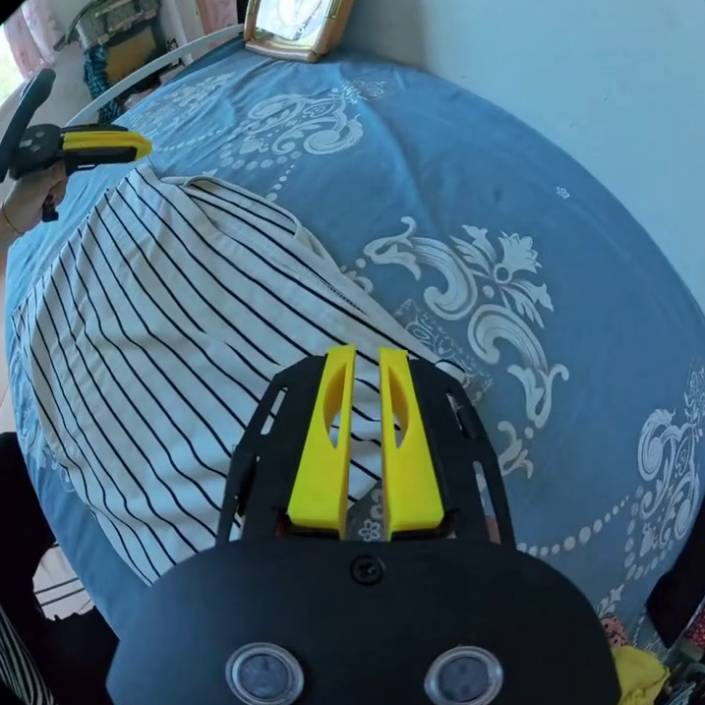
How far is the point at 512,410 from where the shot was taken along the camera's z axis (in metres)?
0.260

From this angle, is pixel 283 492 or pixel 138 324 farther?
pixel 138 324

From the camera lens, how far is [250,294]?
29.2cm

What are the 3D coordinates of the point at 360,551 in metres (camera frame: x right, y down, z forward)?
(0.001, 0.040, 0.047)

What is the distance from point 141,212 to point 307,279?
1.107 ft

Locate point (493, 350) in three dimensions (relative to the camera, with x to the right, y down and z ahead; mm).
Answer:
(154, -3, 277)

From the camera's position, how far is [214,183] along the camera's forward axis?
1.158 ft

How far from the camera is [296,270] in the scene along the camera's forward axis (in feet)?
0.969

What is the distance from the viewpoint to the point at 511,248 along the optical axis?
0.308 m

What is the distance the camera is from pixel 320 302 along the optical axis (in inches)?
11.20

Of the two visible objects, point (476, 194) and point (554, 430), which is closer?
point (554, 430)

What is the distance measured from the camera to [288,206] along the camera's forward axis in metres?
0.337

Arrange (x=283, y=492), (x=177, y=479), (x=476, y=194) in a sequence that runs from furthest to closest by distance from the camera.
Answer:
(x=476, y=194)
(x=177, y=479)
(x=283, y=492)

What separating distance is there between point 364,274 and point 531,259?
224 millimetres

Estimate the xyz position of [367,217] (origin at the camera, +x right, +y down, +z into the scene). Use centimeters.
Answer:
(1.7, -17.1, 32.6)

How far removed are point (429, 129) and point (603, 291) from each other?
38.7 cm

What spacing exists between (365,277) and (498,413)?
0.209 meters

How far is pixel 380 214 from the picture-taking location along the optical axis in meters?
0.327

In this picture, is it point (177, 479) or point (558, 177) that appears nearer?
point (177, 479)

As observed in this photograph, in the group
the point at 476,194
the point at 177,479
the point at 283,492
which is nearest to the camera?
the point at 283,492

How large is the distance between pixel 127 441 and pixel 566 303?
1.877 ft

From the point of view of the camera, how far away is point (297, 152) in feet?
1.209

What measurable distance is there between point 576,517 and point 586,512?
0.66 inches
